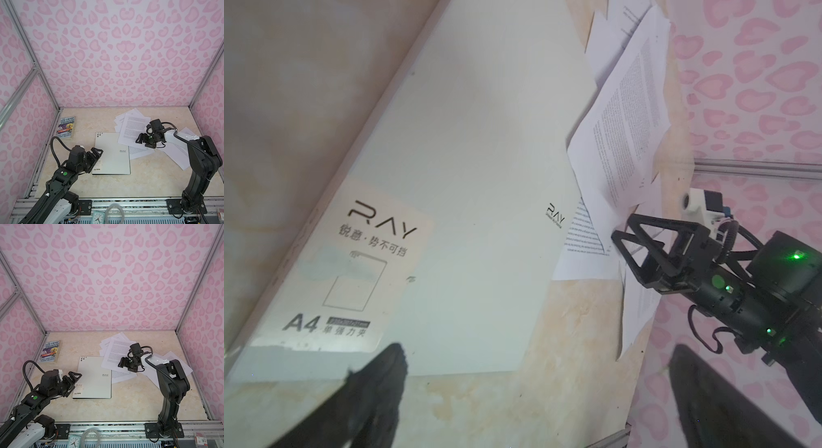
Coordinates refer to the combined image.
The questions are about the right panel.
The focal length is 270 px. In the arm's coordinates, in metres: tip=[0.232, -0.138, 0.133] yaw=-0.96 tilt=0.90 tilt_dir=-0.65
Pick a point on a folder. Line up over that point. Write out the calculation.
Folder: pixel (471, 149)
Going straight down, the gripper lands at: (386, 266)
Gap right in the picture ~ 0.072 m
Gap up in the picture ~ 0.062 m
Picture right, in the arm's axes = (cos(yaw), sin(yaw)) = (cos(-0.96), sin(-0.96)) = (0.574, -0.819)
Picture up, in the arm's axes = (-sin(yaw), cos(yaw)) = (0.819, 0.574)
Move = gap right * picture right + gap up * picture up = 0.072 * (0.574, -0.819) + 0.062 * (0.819, 0.574) = (0.092, -0.023) m
New position = tip + move = (0.232, -0.138) + (0.092, -0.023) = (0.324, -0.161) m
Distance to move = sqrt(0.092**2 + (-0.023)**2) = 0.095 m
Lined up before the move (within 0.02 m)? 0.095 >= 0.02, so no
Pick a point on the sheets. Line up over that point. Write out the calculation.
Sheets: pixel (627, 116)
Going straight down, the gripper lands at: (386, 266)
Gap right in the picture ~ 0.362 m
Gap up in the picture ~ 0.100 m
Picture right, in the arm's axes = (cos(yaw), sin(yaw)) = (cos(-0.96), sin(-0.96)) = (0.574, -0.819)
Picture up, in the arm's axes = (-sin(yaw), cos(yaw)) = (0.819, 0.574)
Move = gap right * picture right + gap up * picture up = 0.362 * (0.574, -0.819) + 0.100 * (0.819, 0.574) = (0.290, -0.239) m
New position = tip + move = (0.232, -0.138) + (0.290, -0.239) = (0.522, -0.377) m
Distance to move = sqrt(0.290**2 + (-0.239)**2) = 0.376 m
Lined up before the move (within 0.02 m)? 0.376 >= 0.02, so no
